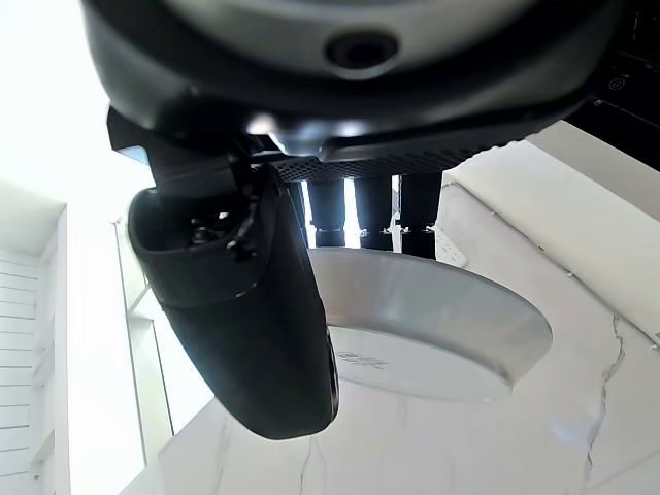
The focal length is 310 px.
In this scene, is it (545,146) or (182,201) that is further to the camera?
(545,146)

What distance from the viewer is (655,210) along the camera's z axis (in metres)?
0.290

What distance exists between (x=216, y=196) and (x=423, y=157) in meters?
0.055

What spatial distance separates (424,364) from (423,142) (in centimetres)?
10.3

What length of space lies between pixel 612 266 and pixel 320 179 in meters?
0.523

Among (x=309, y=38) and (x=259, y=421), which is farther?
(x=259, y=421)

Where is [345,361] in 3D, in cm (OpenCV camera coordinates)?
(1.0, 5.3, 16.1)

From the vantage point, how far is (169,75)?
4.4 cm

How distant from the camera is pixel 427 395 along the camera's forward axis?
181mm

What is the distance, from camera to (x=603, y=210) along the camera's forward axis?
335mm

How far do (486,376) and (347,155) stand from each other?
0.363ft

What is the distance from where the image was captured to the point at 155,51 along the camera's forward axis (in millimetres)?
42

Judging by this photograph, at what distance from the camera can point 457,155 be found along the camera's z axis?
80mm

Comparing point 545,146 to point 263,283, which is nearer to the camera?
point 263,283

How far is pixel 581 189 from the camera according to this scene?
0.340 m

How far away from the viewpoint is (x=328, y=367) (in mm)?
82

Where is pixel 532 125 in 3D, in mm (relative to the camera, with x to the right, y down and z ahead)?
(36, -23, 54)

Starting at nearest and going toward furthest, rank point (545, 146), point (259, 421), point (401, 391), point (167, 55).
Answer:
point (167, 55), point (259, 421), point (401, 391), point (545, 146)

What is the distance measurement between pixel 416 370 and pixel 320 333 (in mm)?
88

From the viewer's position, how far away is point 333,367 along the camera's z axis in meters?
0.092

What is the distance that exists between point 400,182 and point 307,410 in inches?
3.39

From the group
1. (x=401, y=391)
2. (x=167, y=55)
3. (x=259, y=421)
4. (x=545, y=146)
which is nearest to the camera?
(x=167, y=55)

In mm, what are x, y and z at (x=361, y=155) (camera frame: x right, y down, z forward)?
(7, -21, 63)
